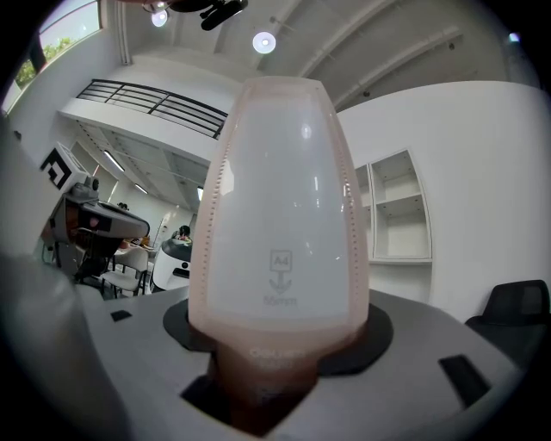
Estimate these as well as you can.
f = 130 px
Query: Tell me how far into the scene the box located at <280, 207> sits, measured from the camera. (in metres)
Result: Roughly 0.071 metres
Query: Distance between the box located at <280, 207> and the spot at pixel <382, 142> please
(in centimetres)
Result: Roughly 134.7 centimetres
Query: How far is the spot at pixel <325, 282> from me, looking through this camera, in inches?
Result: Roughly 2.4 inches
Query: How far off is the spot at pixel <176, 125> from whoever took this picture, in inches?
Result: Roughly 60.2 inches
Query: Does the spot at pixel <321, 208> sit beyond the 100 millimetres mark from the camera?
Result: No
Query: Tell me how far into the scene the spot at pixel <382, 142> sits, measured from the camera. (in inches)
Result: Roughly 32.9 inches
